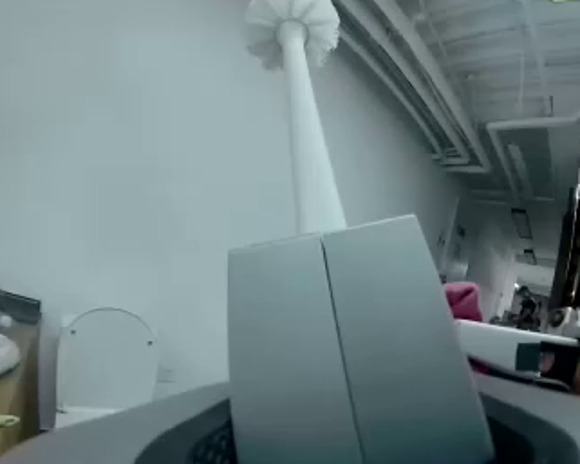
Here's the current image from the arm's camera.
closer: the spot at (x=210, y=331) or the spot at (x=555, y=150) - The spot at (x=210, y=331).
farther from camera (the spot at (x=140, y=356) vs the spot at (x=544, y=351)) - The spot at (x=140, y=356).
viewer distance to the spot at (x=429, y=6) - 4.5 feet.
the spot at (x=140, y=356) / the spot at (x=208, y=96) distance - 4.0 feet.
farther target (the spot at (x=394, y=152), the spot at (x=208, y=96)) - The spot at (x=394, y=152).
estimated 3D distance, the spot at (x=555, y=150) to the spot at (x=210, y=331) - 10.8 feet.
